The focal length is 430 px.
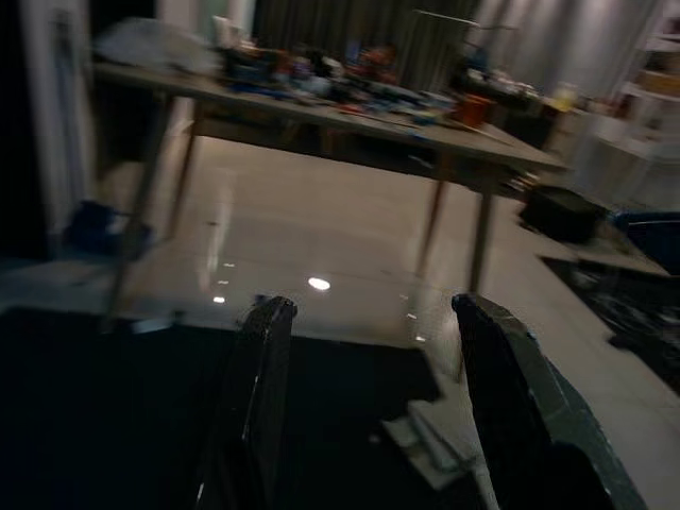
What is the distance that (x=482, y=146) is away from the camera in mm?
1044

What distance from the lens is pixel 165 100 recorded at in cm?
100.6

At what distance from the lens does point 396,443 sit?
1.058 metres

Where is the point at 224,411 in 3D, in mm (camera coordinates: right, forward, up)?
(-20, 71, -26)

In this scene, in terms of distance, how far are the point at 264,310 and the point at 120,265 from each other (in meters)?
1.189

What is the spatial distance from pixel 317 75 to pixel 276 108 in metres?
0.389

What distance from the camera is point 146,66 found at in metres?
0.971

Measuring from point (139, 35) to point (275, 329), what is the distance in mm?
1084

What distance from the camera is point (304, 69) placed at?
1266mm

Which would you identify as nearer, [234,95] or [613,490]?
[613,490]

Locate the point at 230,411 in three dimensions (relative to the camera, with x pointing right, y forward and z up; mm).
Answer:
(-19, 71, -26)

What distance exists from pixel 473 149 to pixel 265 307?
3.248 ft

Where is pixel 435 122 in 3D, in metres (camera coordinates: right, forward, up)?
(0.243, 1.194, 0.357)

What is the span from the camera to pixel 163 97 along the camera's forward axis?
3.289 feet

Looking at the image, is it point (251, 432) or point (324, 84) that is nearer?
point (251, 432)

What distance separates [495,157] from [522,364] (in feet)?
3.361

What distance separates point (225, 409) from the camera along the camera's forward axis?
71 millimetres

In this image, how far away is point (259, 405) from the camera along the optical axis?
0.240 ft

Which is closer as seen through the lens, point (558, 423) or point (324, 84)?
point (558, 423)

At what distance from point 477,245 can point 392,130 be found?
43.2 centimetres

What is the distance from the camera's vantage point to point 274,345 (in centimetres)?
8.8
